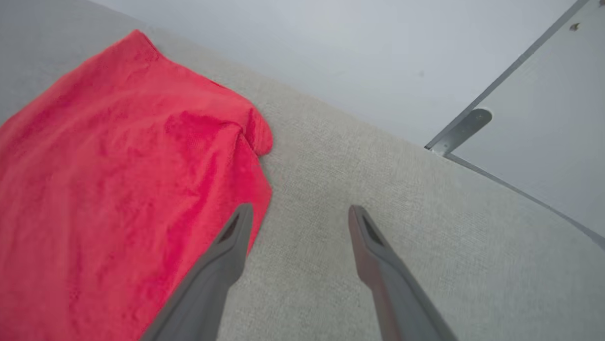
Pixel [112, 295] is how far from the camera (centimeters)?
It's about 19.7 cm away.
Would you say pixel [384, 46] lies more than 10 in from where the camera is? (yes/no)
yes
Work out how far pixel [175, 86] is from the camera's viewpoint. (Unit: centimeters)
That's 28.8 cm.
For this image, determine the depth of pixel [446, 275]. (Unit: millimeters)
It's about 239 mm away.
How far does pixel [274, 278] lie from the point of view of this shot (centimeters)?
It's 21.8 cm away.
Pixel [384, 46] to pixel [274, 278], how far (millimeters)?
Approximately 379 mm.
